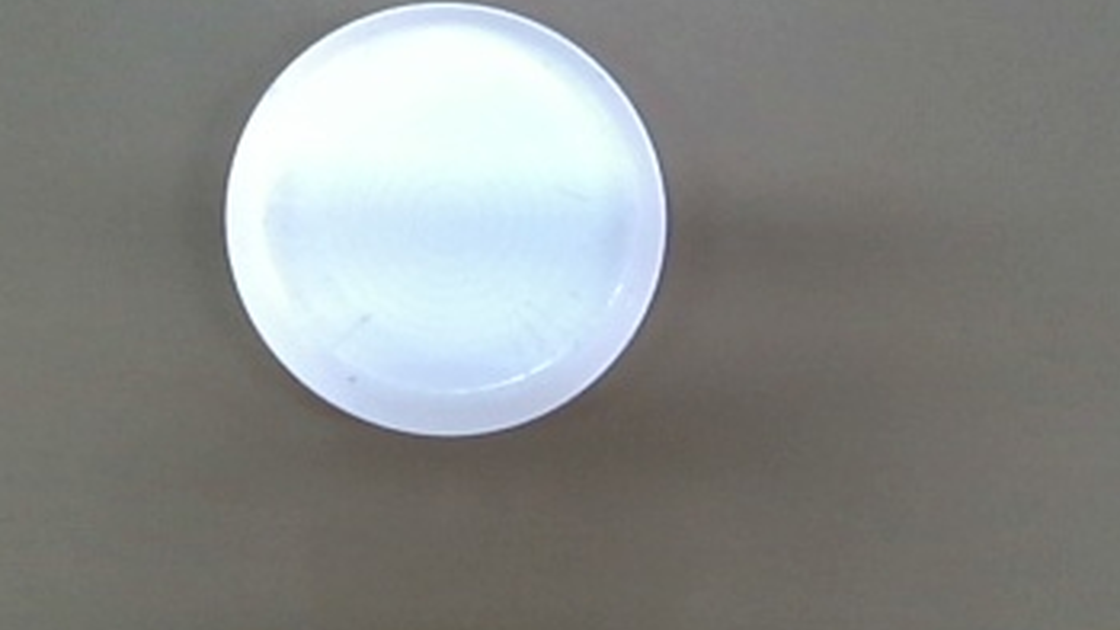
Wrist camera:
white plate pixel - (x=446, y=215)
